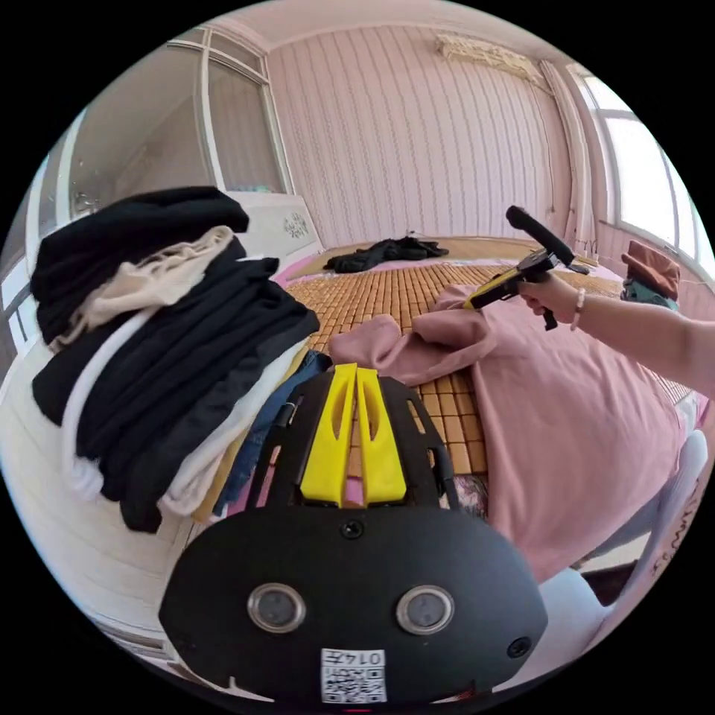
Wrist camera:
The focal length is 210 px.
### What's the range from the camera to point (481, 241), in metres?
1.378

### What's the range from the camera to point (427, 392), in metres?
0.341

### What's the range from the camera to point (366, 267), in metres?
1.001

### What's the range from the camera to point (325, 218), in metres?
1.721

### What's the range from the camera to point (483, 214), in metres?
1.496

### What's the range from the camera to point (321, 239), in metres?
1.851

